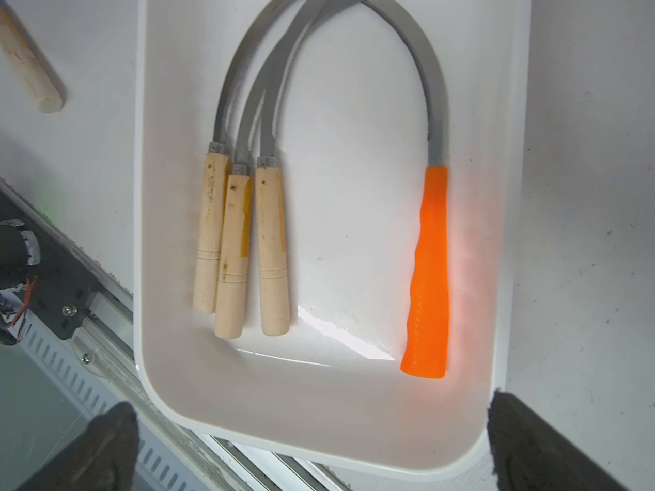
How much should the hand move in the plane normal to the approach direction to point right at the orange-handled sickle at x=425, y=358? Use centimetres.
right: 9.8 centimeters, then down: 10.7 centimeters

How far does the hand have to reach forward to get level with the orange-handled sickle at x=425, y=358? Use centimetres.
11.7 centimeters

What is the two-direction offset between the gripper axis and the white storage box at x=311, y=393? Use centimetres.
right: 2.0 centimeters, then down: 14.8 centimeters

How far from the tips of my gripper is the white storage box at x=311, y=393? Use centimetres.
19.2 centimeters

